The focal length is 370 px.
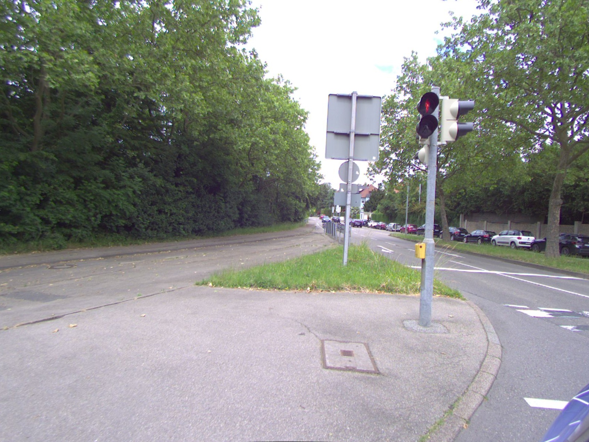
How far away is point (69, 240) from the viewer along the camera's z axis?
46.6 feet

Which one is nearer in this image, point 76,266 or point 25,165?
point 76,266

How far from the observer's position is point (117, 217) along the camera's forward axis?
16.0 meters

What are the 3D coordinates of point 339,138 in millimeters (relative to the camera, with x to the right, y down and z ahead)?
(1248, -2204, 10121)

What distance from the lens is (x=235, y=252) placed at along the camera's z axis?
15.4 metres

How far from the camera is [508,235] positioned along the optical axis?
31827mm

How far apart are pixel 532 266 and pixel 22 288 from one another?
16.9m

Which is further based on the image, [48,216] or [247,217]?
[247,217]

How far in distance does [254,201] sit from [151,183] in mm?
15427

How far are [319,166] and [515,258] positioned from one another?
2725cm

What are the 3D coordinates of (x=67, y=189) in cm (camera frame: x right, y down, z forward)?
(-875, -116, 1399)

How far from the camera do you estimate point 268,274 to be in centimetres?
778

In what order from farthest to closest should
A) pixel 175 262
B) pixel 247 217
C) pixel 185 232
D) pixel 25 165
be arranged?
pixel 247 217
pixel 185 232
pixel 25 165
pixel 175 262

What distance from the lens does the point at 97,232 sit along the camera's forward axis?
52.1 ft

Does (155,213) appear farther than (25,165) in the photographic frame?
Yes

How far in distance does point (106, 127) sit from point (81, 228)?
179 inches

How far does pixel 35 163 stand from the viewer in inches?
521

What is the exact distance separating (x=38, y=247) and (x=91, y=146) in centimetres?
511

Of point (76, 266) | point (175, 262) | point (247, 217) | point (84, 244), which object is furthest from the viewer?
point (247, 217)

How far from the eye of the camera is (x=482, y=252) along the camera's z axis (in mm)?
19473

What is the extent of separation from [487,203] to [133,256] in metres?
38.7

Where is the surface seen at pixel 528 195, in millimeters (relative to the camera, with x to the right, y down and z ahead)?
(21322, -2282, 33484)

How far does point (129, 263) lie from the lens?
1166 centimetres
